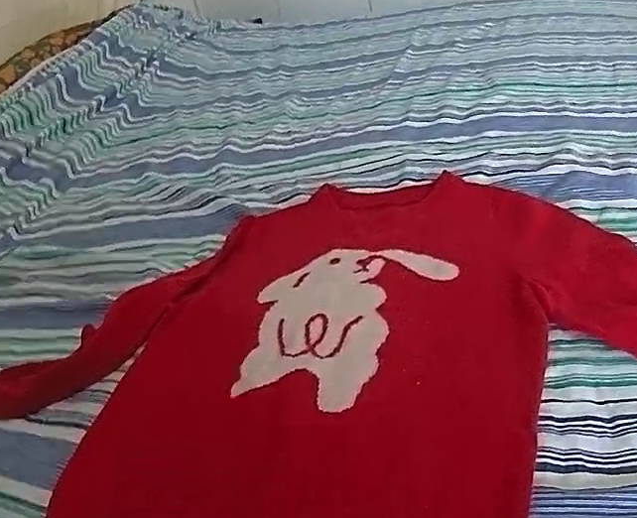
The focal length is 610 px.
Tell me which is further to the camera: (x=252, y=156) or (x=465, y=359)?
(x=252, y=156)

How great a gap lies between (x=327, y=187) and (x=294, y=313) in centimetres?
22.4

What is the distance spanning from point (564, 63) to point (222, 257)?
730 millimetres

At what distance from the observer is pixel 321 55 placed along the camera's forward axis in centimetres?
143.4

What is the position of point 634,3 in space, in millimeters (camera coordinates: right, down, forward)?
(815, -725, 1386)

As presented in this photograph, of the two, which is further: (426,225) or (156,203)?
(156,203)

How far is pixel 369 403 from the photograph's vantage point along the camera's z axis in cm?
41.4

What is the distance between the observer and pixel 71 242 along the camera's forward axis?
827 millimetres

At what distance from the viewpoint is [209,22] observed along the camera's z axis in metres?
1.774

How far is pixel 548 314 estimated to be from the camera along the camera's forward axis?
1.474ft

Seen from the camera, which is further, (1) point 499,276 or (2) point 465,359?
(1) point 499,276

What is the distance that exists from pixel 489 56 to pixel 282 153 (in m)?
0.493

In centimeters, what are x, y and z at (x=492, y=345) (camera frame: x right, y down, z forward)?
(12.8, 6.2, 43.6)

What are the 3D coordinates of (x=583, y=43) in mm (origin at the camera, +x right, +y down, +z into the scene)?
(514, -453, 1094)

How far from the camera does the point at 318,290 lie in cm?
55.7

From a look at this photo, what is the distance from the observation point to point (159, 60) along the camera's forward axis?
146.4 cm

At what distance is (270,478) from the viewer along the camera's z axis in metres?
0.377

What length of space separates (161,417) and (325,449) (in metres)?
0.147

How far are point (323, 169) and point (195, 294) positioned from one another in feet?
0.909

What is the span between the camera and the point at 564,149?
0.684m

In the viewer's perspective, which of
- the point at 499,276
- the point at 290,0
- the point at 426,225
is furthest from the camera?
the point at 290,0

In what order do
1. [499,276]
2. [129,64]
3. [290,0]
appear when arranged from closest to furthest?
1. [499,276]
2. [129,64]
3. [290,0]

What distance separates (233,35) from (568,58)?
1.041 metres
